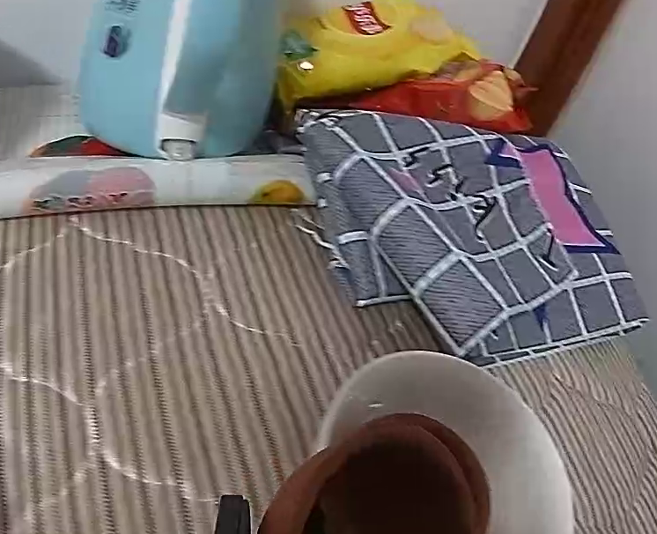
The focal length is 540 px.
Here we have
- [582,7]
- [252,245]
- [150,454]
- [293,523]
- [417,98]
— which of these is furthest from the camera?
[582,7]

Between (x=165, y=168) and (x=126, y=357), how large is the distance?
0.422 ft

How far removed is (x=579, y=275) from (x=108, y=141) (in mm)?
370

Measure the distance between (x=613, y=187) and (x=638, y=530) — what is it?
39.8cm

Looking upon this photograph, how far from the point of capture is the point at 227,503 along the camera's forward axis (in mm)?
104

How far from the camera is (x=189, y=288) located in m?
0.30

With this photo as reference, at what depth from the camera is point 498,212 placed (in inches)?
15.39

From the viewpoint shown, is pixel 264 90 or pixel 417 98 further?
pixel 417 98

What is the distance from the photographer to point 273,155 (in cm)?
37.7

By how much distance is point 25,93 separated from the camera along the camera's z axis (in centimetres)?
40.0

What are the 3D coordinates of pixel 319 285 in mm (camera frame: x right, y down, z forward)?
(-6, 11, 337)

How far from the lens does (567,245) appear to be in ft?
1.34

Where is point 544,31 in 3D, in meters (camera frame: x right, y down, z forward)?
(0.264, -0.295, 0.579)

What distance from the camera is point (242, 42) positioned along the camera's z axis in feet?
1.09

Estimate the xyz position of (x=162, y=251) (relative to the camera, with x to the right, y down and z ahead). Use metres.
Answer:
(-0.098, -0.011, 0.314)

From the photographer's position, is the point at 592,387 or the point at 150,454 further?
the point at 592,387

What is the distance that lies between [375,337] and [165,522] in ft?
0.55

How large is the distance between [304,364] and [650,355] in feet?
1.44

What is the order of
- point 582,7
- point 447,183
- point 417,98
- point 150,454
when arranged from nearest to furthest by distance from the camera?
point 150,454
point 447,183
point 417,98
point 582,7

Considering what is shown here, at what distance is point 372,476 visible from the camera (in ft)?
0.43

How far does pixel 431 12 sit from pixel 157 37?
0.26m

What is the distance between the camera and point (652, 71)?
49.6cm

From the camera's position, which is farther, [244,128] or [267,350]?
[244,128]
